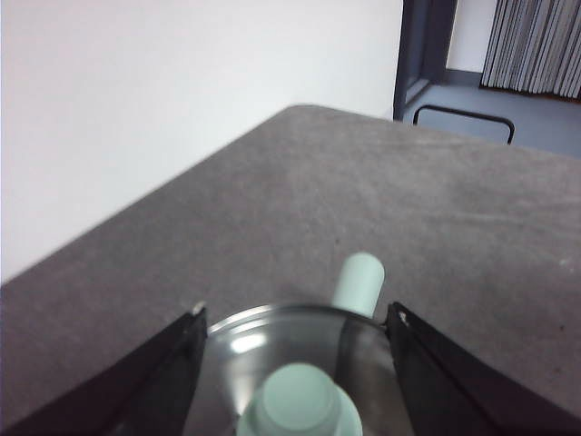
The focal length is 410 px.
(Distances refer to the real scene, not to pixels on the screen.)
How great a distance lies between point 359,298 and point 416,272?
0.704 ft

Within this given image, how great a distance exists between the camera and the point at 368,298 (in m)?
0.270

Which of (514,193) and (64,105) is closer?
(64,105)

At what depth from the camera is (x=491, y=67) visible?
9.611 feet

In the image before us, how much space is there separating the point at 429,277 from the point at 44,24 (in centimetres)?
47.8

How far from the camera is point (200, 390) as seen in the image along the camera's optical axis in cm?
21.7

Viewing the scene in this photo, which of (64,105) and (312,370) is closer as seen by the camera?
(312,370)

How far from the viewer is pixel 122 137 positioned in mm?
529

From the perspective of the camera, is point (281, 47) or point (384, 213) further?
point (281, 47)

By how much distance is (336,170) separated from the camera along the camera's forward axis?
634mm

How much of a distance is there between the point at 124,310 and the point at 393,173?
0.413 meters

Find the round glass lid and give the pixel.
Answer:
(290, 364)

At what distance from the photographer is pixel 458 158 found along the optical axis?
65.7 cm

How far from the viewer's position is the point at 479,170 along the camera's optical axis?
2.059ft

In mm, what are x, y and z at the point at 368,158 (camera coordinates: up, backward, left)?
(96, -661, -114)

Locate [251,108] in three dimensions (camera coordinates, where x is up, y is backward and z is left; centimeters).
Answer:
(19.6, -73.6, 8.1)

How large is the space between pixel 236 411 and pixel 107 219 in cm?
39.9

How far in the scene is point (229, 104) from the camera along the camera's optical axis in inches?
26.77
